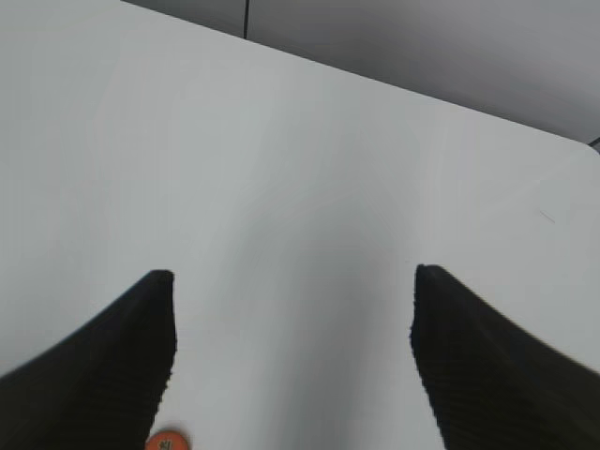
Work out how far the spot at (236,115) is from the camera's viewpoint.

The camera is 377 mm from the spot at (236,115).

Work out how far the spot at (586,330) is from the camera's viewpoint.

The camera is 364 mm from the spot at (586,330).

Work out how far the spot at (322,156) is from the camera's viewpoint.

The camera is 377 mm from the spot at (322,156).

